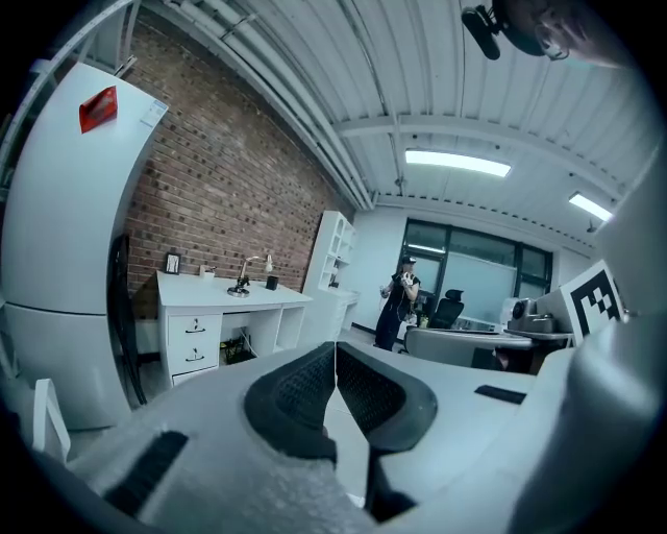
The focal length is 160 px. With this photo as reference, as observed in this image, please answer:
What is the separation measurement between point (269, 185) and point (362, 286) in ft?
7.916

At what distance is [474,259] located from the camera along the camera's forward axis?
8.684ft

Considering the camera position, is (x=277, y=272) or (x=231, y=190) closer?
(x=231, y=190)

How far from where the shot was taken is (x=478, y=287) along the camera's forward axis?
2.542 metres

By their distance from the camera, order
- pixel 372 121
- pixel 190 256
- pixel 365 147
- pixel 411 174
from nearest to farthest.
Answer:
pixel 190 256
pixel 372 121
pixel 365 147
pixel 411 174

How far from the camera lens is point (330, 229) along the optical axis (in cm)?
223.0

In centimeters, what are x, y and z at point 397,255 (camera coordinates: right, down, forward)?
(127.7, -21.5, 300.6)

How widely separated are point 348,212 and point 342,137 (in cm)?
164.3

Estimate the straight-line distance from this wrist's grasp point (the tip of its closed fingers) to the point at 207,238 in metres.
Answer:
1.426

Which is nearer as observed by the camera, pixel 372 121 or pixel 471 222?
pixel 372 121

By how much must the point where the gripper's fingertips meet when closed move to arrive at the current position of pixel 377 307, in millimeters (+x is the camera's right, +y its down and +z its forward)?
(861, 760, 2865)

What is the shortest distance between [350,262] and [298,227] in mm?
1538

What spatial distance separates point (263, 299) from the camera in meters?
1.051

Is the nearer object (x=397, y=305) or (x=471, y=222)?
(x=397, y=305)

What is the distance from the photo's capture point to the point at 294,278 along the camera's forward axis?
2.170m

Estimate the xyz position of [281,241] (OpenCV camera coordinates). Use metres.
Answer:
(-0.614, -0.291, 1.813)

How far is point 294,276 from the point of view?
215.7 centimetres

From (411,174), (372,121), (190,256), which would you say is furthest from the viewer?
(411,174)

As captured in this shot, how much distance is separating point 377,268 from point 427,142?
7.450ft

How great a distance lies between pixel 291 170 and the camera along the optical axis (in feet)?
5.396

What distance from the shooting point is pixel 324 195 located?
2.346m

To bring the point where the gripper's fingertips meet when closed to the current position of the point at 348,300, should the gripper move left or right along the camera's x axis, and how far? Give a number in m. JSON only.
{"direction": "right", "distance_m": 0.225}

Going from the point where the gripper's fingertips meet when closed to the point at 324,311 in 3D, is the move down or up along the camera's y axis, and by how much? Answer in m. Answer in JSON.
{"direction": "down", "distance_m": 0.569}

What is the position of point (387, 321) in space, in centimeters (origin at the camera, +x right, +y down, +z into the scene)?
(75.5, 78.9, 208.5)

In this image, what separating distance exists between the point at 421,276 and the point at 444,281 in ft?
1.582

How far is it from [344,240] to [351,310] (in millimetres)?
1272

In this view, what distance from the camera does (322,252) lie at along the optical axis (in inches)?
87.95
